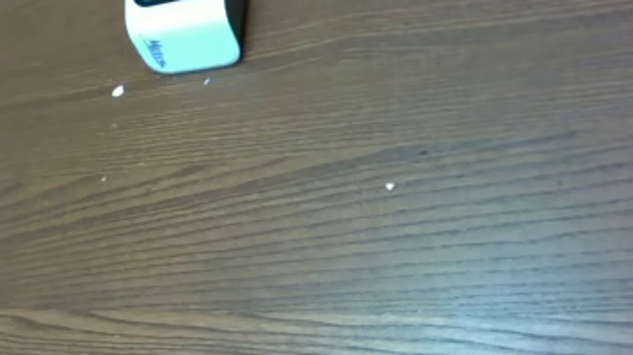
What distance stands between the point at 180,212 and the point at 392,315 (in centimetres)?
18.1

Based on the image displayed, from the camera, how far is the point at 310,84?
18.27 inches

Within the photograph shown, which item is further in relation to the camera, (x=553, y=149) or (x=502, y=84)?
(x=502, y=84)

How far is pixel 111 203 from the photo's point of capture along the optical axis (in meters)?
0.464

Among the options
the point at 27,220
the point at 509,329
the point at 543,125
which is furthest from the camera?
the point at 27,220

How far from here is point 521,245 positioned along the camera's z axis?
371 mm

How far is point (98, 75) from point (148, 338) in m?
0.265

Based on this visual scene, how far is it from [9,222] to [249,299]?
24.9 cm

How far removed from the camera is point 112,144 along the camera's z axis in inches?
19.32

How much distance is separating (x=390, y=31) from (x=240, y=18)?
12.4cm

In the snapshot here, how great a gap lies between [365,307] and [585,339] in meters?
0.124

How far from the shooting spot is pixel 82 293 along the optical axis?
0.434 metres

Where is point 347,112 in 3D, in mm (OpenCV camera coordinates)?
(21, -48, 445)

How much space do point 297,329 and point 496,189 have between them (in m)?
0.158

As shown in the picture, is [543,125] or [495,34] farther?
[495,34]

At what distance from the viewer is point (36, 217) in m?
0.479

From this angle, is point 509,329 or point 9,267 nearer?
point 509,329

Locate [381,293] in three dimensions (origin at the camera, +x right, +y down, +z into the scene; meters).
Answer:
(0.040, 0.075, 0.378)

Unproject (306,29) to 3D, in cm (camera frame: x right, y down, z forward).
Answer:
(-1.0, -12.3, 49.0)

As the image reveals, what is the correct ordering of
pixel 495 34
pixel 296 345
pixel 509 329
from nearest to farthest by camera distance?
pixel 509 329, pixel 296 345, pixel 495 34

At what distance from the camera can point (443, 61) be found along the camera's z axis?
44.3 centimetres

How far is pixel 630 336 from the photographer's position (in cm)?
33.6

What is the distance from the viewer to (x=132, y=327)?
0.410 meters
